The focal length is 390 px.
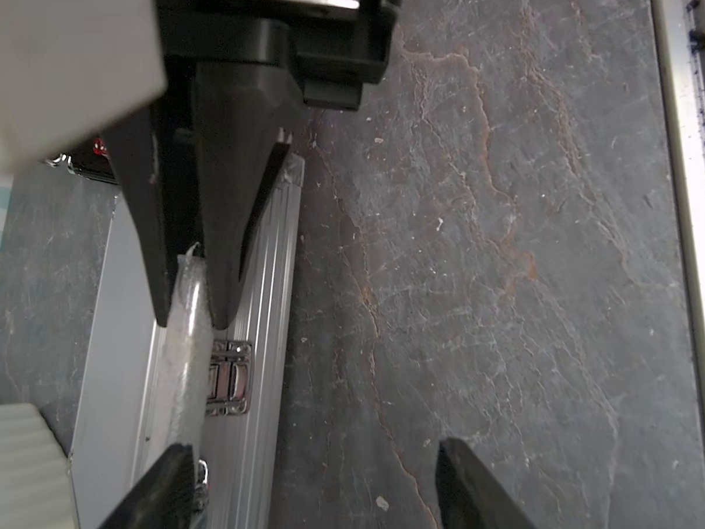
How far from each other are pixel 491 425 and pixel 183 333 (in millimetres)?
180

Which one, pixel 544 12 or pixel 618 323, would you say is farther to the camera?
pixel 544 12

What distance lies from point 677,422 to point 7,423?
0.506m

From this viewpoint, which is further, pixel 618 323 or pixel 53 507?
pixel 53 507

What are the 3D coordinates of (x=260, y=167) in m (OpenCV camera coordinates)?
(-0.025, -0.024, 0.100)

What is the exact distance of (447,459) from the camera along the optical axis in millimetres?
88

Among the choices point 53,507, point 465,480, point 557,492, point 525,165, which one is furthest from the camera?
point 53,507

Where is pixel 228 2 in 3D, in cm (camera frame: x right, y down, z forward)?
(-2.9, -5.7, 8.6)

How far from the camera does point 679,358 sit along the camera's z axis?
20.3 cm

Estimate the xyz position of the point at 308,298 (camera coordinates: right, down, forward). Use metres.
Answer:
(-0.034, 0.023, 0.286)

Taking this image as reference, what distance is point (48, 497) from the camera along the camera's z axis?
312 mm

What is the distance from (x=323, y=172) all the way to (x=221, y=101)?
0.210 metres

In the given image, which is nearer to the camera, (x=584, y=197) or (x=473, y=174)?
(x=584, y=197)

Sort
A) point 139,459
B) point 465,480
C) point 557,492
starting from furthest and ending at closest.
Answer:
point 557,492 > point 139,459 > point 465,480

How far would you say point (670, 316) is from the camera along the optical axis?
206 millimetres

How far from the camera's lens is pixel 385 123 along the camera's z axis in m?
0.282

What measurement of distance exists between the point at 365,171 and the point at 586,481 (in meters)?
0.207

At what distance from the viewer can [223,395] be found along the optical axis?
149 millimetres

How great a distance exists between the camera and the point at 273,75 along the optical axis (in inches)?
3.49

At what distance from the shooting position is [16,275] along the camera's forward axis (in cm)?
46.2

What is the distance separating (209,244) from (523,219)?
0.620ft

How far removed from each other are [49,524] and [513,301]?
37.3cm

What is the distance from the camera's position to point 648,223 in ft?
0.704
